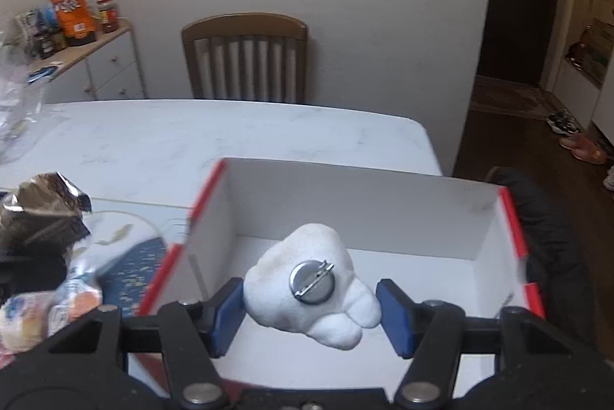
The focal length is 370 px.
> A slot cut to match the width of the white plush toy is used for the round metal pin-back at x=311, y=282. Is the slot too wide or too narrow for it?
too wide
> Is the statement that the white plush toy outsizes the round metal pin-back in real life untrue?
no
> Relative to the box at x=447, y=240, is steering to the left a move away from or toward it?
away from
